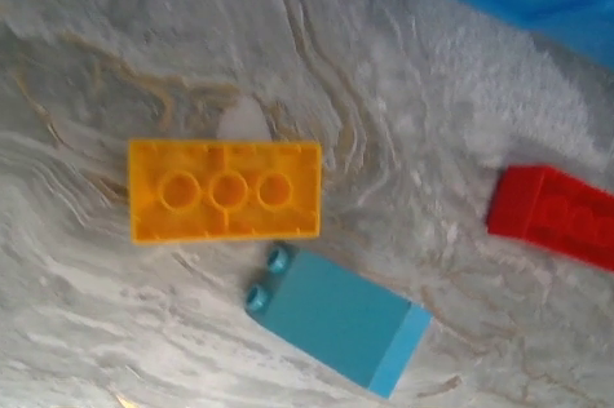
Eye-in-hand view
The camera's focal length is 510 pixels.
Question: Distance of the orange brick at pixel <224, 189> from the lens, in inches? A rough figure will do. Return JSON.
Answer: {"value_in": 6}

Question: The teal brick at pixel <338, 318> is how far from the camera, in inches? A rough figure will do. Return JSON.
Answer: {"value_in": 7}

Question: I want to know how far the red brick at pixel <564, 218> is from the camera. Measure in inches. A rough figure will do. Return JSON.
Answer: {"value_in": 8}

